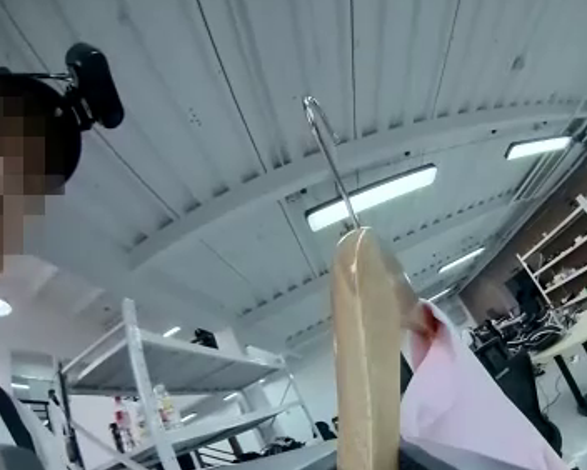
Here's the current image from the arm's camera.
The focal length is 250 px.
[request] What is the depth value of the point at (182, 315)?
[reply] 260.6cm or so.
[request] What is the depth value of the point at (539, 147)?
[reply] 197.9cm or so.
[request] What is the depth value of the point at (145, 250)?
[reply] 192.1cm or so.
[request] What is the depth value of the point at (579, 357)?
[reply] 164.5cm or so.
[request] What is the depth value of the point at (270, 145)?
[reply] 182.5cm or so.
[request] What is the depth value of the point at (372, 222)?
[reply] 294.7cm or so.
